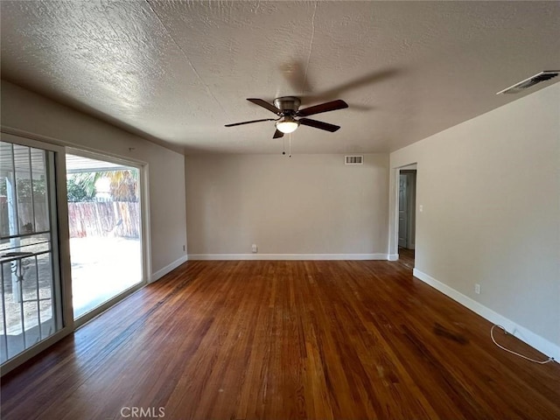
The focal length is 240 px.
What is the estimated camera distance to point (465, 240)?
3068 millimetres

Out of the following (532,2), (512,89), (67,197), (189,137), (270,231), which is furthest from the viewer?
(270,231)

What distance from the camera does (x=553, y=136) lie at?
205 cm

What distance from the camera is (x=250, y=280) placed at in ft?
13.4

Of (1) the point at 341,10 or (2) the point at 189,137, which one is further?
(2) the point at 189,137

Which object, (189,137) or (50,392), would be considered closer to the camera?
(50,392)

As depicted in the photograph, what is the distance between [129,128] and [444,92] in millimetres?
3695

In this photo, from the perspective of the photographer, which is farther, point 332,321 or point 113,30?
point 332,321

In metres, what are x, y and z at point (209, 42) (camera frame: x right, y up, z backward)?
(-0.44, 1.04, -1.48)

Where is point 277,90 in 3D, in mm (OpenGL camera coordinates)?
(-20, 1071, -2133)

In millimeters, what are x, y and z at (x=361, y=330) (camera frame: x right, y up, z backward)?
(858, -1261, -2494)

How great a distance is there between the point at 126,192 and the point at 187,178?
181 cm

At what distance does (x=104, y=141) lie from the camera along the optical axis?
9.71ft

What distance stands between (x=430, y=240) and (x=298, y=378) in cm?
310

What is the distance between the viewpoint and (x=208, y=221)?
5.41 metres

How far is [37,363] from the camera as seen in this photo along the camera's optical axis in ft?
6.66

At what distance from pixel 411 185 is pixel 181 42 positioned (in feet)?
20.7

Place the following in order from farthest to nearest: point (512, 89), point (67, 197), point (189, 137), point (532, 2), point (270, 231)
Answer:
point (270, 231), point (189, 137), point (67, 197), point (512, 89), point (532, 2)

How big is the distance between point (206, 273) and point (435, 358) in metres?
3.65

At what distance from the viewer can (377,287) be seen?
371cm

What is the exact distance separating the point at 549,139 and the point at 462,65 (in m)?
1.18

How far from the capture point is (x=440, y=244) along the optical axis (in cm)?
356

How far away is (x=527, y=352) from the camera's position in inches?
84.4
